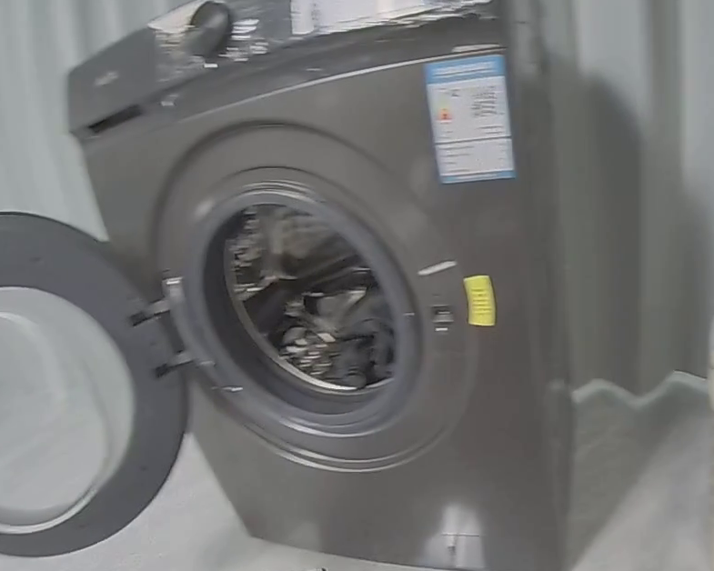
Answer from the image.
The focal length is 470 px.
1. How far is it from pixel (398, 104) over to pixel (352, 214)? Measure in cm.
12.5 cm
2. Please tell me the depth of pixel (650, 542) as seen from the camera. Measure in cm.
58.3 cm
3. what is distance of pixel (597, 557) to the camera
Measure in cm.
60.2 cm
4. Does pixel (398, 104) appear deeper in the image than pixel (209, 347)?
no
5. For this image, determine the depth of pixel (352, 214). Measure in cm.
50.8 cm
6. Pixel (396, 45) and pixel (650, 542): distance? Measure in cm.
77.7 cm
